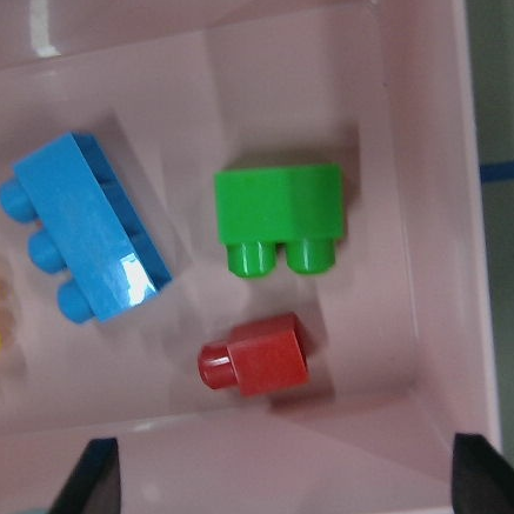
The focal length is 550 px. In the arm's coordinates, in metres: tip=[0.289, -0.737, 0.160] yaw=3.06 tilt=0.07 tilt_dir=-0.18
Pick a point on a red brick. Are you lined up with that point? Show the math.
Red brick: at (255, 356)
Spot straight below the gripper: (284, 338)
Offset right in the image ≈ -0.016 m
Offset up in the image ≈ -0.010 m
Image right, in the arm's axes = (cos(yaw), sin(yaw)) = (cos(3.06), sin(3.06)) = (-0.997, 0.082)
Image up, in the arm's axes = (-sin(yaw), cos(yaw)) = (-0.082, -0.997)
Move = offset right * image right + offset up * image up = -0.016 * (-0.997, 0.082) + (-0.010) * (-0.082, -0.997) = (0.017, 0.009) m
Target = tip + move = (0.289, -0.737) + (0.017, 0.009) = (0.306, -0.728) m
Distance to move = sqrt(0.017^2 + 0.009^2) = 0.019 m
Lined up (within 0.02 m)? 0.019 < 0.02, so yes
